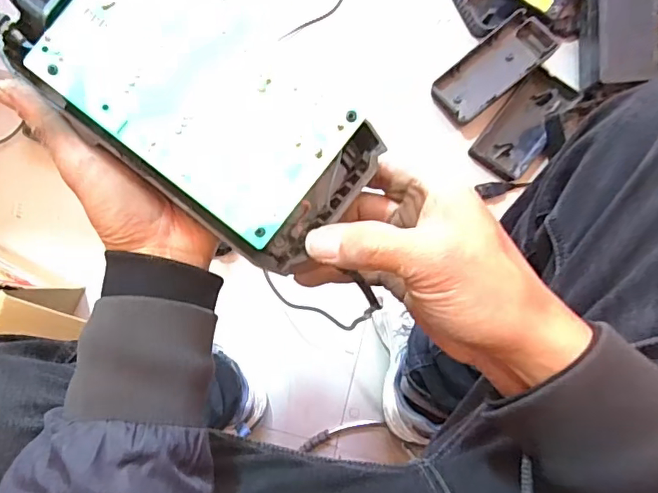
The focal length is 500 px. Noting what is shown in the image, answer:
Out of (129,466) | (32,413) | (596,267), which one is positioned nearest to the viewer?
(129,466)

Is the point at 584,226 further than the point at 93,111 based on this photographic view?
Yes

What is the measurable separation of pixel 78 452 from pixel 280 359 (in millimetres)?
551

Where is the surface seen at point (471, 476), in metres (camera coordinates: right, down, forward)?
(0.090, 0.155, 0.356)

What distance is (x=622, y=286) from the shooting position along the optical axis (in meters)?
0.377

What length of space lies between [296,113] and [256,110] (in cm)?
2.1

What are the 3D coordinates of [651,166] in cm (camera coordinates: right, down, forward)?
(20.3, -5.1, 38.3)

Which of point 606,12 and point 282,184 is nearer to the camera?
point 282,184

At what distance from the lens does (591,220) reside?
0.401 metres

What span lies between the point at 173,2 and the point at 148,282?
0.518ft

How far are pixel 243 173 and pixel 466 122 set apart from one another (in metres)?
0.643

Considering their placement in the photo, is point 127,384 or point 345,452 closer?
point 127,384

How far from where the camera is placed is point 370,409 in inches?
31.42

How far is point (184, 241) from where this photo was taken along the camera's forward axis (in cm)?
29.7

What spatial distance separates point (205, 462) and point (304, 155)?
0.623 feet

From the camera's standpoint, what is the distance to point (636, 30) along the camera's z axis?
802 mm

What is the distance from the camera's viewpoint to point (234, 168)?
25.7cm

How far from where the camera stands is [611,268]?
15.13 inches

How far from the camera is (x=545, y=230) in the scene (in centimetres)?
43.6

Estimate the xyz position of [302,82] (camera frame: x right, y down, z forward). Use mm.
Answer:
(-17, -84, 265)

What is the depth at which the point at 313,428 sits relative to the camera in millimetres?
789

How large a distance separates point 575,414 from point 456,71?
67.3 cm

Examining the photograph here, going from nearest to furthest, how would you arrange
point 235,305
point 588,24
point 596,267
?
point 596,267 → point 235,305 → point 588,24
